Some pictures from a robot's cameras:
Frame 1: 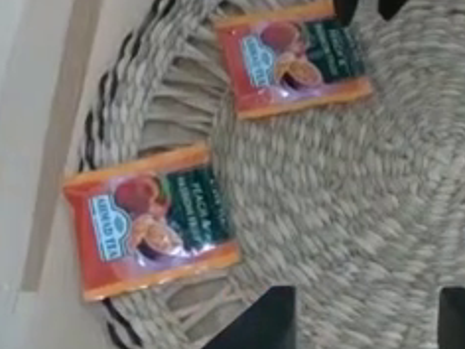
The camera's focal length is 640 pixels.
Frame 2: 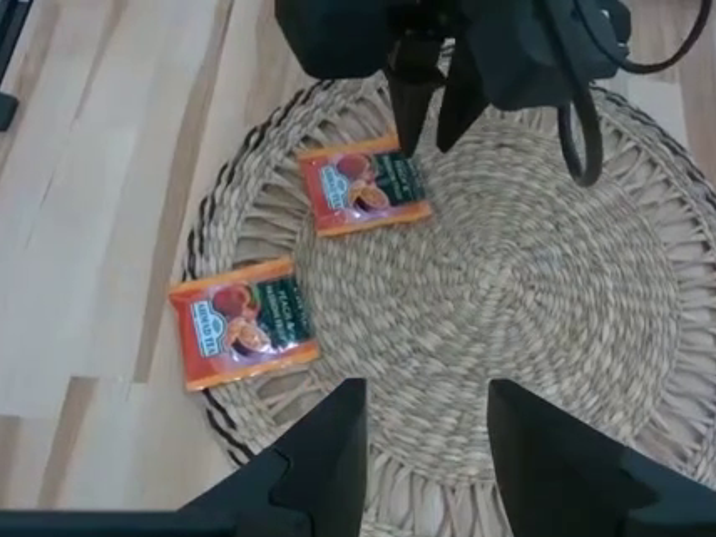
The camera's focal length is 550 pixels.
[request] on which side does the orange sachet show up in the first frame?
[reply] left
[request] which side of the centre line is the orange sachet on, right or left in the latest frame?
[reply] left
